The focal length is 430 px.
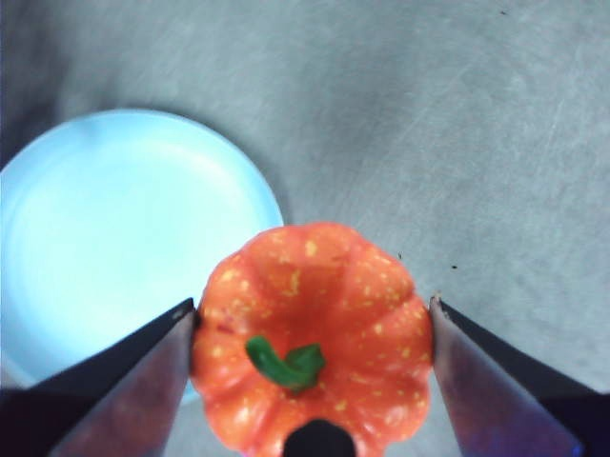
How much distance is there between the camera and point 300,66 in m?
0.352

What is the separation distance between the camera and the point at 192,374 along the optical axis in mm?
126

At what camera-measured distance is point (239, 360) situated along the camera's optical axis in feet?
0.392

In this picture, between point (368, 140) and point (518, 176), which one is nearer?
point (368, 140)

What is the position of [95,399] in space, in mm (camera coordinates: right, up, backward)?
(-43, -34, -86)

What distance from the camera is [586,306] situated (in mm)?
425

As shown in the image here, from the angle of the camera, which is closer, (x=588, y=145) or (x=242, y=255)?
(x=242, y=255)

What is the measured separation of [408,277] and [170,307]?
0.235m

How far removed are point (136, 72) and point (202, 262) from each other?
0.148 meters

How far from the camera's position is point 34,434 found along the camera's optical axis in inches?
2.81

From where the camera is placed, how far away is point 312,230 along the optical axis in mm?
131

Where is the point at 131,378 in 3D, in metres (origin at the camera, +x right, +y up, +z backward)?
(-0.039, -0.033, -0.093)

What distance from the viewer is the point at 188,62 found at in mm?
328

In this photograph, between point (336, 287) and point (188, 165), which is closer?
point (336, 287)

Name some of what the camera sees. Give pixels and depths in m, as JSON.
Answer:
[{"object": "pumpkin", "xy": [311, 328], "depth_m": 0.121}]

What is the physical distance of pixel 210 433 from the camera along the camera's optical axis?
1.049 ft

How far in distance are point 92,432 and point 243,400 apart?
0.042 meters
